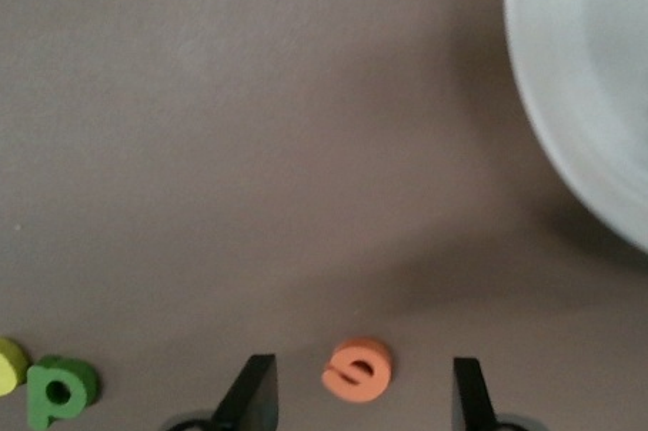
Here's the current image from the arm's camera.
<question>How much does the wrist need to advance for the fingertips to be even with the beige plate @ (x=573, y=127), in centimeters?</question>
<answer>about 2.3 cm</answer>
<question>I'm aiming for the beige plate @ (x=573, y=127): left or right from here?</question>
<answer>right</answer>
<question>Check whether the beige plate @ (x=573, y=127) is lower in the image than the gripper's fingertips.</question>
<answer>no</answer>
